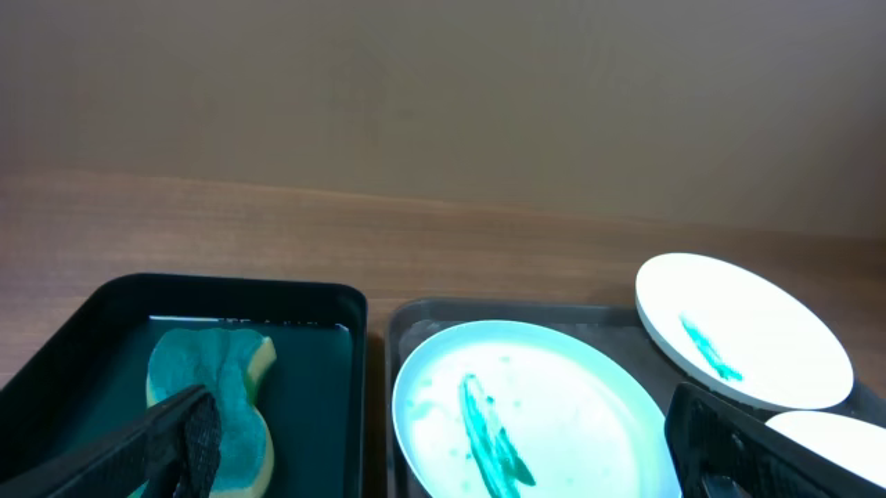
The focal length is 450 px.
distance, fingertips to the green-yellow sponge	9.2in
